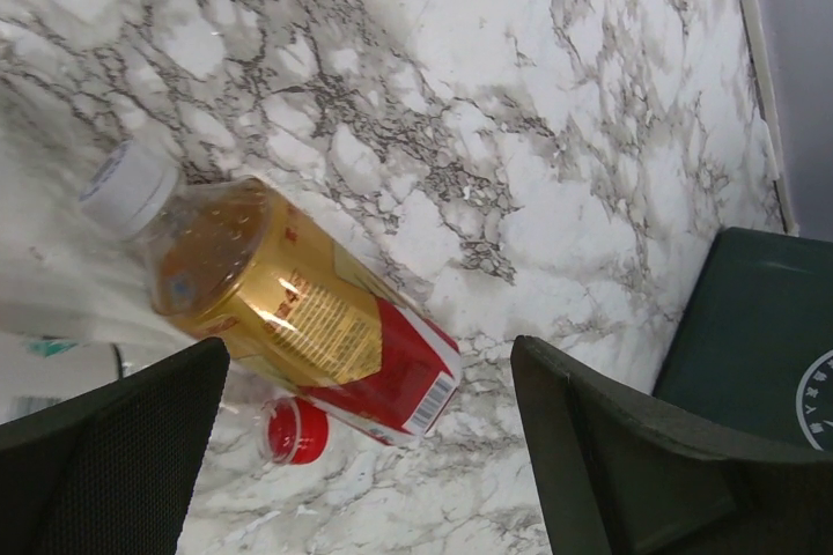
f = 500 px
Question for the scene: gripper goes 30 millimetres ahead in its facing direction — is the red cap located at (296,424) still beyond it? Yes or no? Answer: No
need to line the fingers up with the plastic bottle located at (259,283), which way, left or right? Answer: Left, as far as I can tell.
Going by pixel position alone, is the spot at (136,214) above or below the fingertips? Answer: In the image, the spot at (136,214) is above the fingertips.
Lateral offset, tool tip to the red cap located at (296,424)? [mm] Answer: I'd say 37 millimetres to the left.
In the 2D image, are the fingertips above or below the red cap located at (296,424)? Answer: In the 2D image, the fingertips are above the red cap located at (296,424).
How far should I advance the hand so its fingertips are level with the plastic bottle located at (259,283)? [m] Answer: Around 0.030 metres to go.
